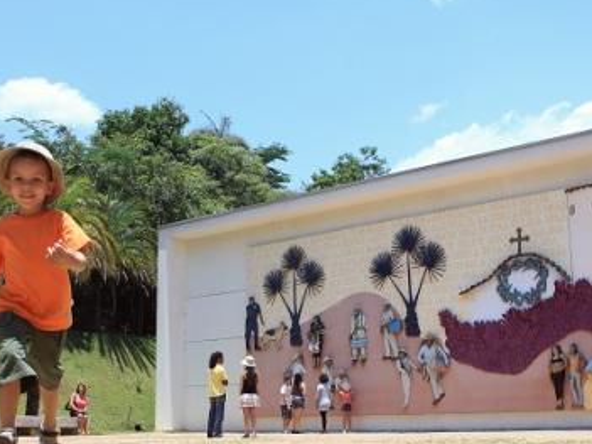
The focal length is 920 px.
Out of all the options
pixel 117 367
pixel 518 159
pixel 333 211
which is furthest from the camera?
pixel 117 367

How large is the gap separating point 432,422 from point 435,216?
4.82 meters

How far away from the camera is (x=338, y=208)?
78.0 feet

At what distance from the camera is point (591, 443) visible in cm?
1085

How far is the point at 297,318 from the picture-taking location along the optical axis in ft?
78.6

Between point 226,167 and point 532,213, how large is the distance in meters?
26.0

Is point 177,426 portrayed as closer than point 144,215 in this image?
Yes

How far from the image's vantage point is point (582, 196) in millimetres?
19645

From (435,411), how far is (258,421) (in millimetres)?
5563

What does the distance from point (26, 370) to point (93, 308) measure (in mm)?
27512

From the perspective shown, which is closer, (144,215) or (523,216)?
(523,216)

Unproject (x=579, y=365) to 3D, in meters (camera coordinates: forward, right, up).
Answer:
(19.00, 5.87, -2.97)

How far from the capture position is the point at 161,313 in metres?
26.5

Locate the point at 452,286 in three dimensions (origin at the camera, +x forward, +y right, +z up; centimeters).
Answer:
(2127, 362, -149)

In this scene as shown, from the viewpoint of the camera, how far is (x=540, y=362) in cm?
1951

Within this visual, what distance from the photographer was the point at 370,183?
2265 centimetres

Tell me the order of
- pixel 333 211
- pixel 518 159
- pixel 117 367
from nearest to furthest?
1. pixel 518 159
2. pixel 333 211
3. pixel 117 367

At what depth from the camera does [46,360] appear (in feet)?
20.5

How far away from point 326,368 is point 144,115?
1010 inches

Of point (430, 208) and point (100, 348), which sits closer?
point (430, 208)

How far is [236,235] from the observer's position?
2600 centimetres

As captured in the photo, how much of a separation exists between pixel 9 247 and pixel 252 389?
1165 centimetres

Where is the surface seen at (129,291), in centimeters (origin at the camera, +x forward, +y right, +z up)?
(3433, -624, -259)
